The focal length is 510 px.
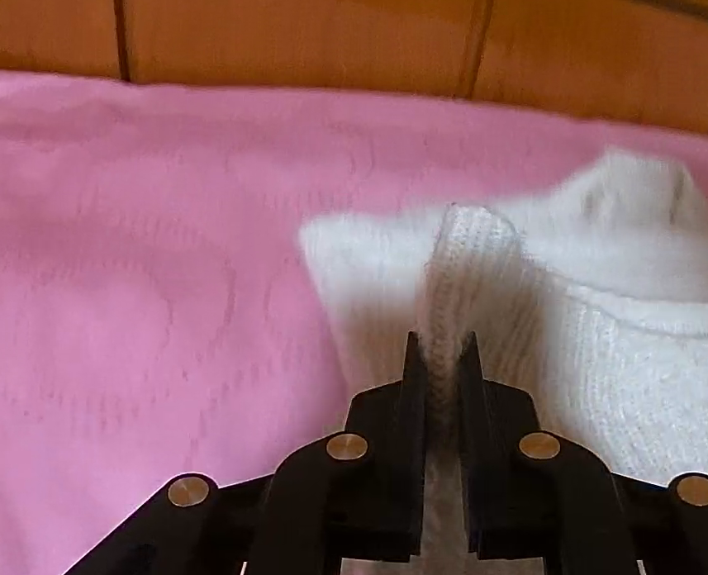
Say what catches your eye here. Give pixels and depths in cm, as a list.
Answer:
- pink bedspread (29, 292): 25.6 cm

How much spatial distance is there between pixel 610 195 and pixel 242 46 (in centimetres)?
38.0

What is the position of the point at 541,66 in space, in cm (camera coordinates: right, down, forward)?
(19.9, -23.6, 48.1)

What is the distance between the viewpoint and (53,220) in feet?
1.003

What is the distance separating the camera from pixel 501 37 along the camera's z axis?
0.460 m

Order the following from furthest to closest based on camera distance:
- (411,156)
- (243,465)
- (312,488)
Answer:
1. (411,156)
2. (243,465)
3. (312,488)

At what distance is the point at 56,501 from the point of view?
17.6 cm

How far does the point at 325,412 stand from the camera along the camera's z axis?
22.6cm

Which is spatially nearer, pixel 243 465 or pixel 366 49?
pixel 243 465

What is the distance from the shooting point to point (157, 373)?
0.763 feet

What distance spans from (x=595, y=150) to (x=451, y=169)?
173 millimetres

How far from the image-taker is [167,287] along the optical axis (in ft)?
0.902

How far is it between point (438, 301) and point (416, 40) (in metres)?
0.413

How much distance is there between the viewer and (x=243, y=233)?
31.4 centimetres

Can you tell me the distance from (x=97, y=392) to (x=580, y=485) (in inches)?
8.63

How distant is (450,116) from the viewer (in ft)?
1.531

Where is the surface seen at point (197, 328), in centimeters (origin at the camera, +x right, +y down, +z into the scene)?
(-8.2, 2.3, 25.5)

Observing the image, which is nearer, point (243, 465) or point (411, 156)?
point (243, 465)
